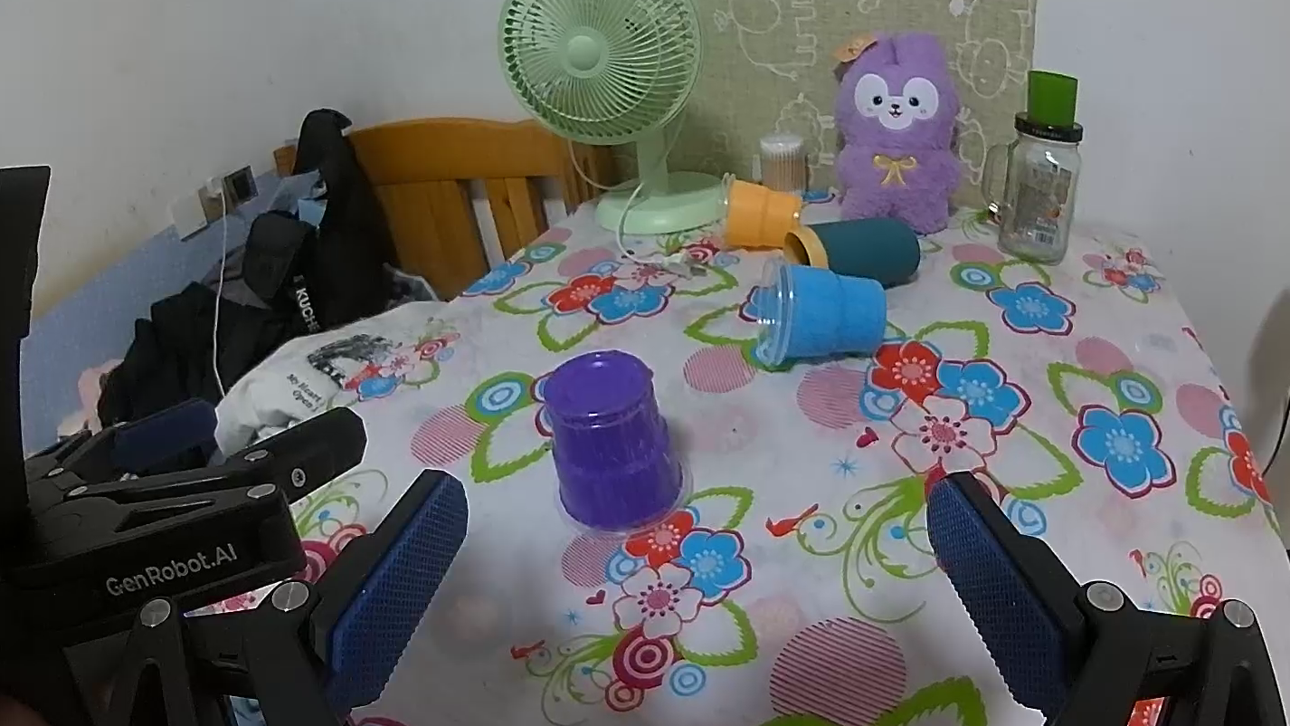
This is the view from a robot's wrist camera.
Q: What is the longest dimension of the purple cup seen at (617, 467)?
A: 9 centimetres
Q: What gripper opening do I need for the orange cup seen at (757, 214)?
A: 7 centimetres
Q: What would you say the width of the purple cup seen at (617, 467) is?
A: 6 centimetres
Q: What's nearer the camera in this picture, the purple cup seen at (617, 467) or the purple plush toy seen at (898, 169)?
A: the purple cup
